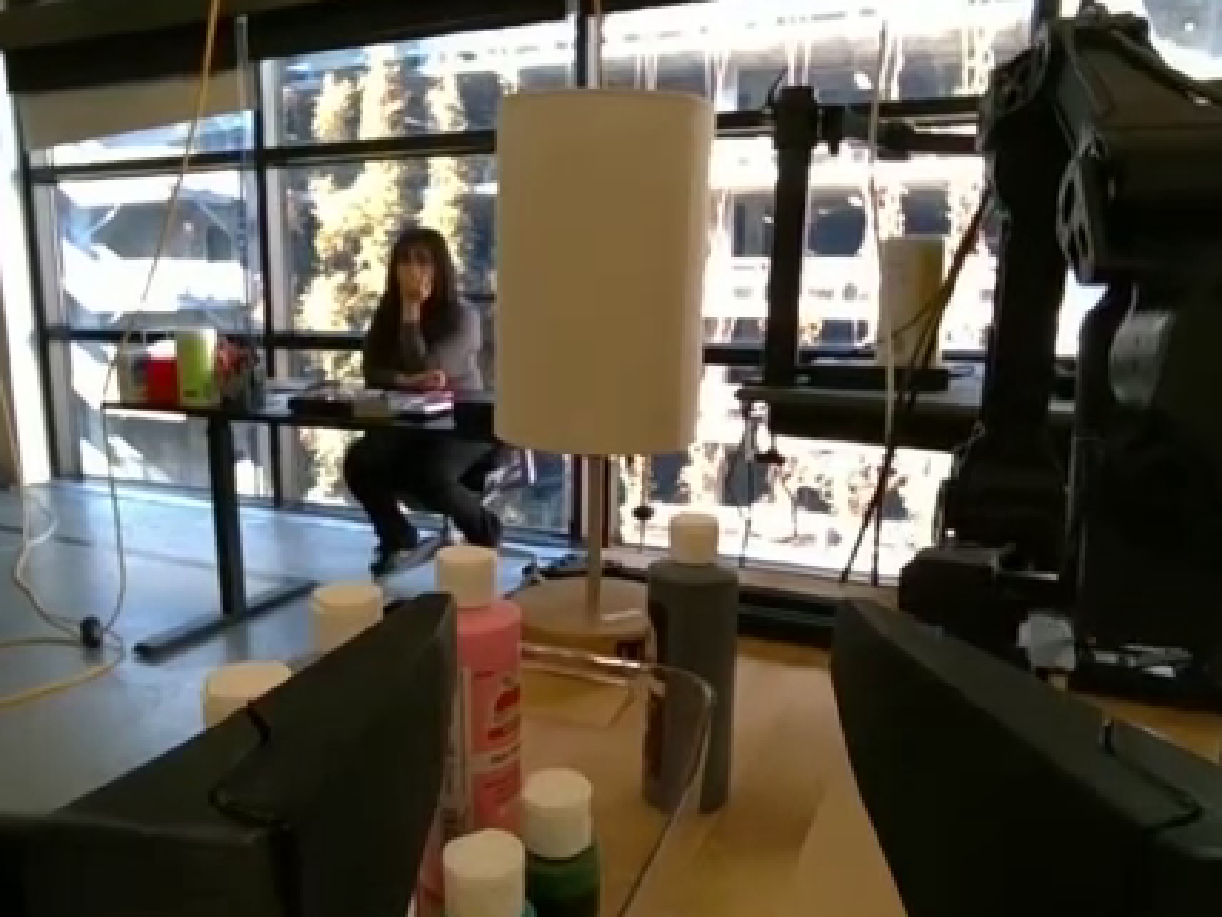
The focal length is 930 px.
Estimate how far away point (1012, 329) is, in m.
0.619
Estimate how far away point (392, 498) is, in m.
3.217
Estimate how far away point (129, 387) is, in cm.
260.9
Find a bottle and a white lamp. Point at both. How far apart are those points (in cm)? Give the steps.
Bottle: pixel (692, 581), depth: about 48.5 cm
White lamp: pixel (601, 149), depth: about 60.7 cm
Offset across the image: about 27.2 cm
Depth offset = 60.7 - 48.5 = 12.2 cm
Distance = sqrt(offset across the image^2 + depth offset^2) = sqrt(27.2^2 + 12.2^2) = 29.8 cm
